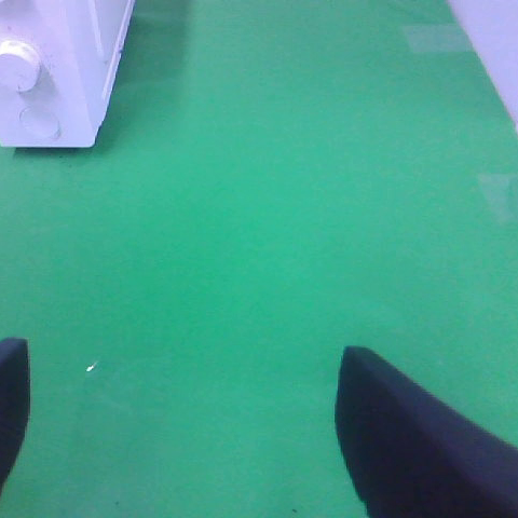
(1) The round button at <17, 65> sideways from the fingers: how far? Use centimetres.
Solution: 13.0 to the left
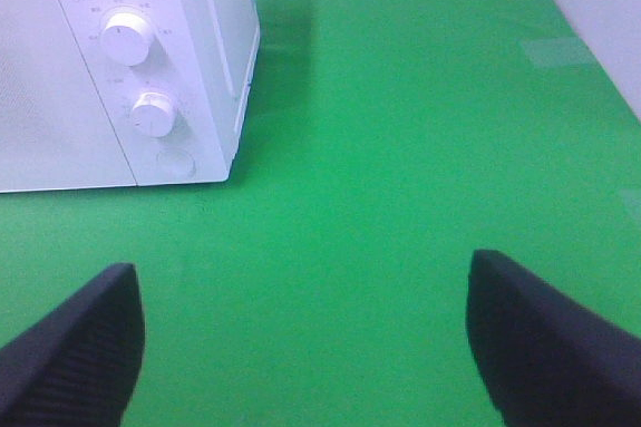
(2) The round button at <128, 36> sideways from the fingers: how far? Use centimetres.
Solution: 11.7 to the left
